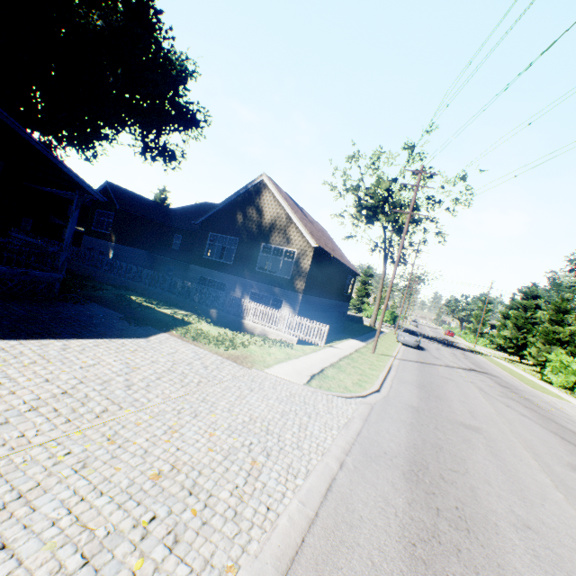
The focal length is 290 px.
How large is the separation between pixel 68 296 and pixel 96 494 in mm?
12172

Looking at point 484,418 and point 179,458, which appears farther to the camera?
point 484,418

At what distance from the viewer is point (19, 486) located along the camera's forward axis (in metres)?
3.28

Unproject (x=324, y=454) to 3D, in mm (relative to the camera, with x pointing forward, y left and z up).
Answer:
(5484, -694, -3179)

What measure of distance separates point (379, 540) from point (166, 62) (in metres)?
36.8

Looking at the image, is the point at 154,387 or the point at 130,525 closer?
the point at 130,525

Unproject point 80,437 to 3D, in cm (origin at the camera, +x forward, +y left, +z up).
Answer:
(431, 311, -224)

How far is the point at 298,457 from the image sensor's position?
17.0ft

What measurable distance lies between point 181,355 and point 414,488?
698cm

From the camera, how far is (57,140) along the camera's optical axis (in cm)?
3247

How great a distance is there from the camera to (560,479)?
7129 mm

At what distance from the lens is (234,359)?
9953 millimetres

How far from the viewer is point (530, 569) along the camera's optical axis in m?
4.01

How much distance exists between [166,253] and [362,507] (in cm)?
3052

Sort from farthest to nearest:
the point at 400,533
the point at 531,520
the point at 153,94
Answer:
the point at 153,94 → the point at 531,520 → the point at 400,533

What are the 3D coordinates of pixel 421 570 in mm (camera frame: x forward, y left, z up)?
(3551, -1648, -3479)

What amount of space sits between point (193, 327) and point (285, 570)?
36.1ft

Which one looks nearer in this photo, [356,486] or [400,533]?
[400,533]

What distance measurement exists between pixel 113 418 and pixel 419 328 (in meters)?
83.2

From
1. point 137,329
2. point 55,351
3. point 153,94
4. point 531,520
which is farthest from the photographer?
point 153,94

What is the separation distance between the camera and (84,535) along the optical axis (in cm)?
288

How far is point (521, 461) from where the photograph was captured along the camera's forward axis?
7.61 m

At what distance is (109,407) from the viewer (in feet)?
17.4
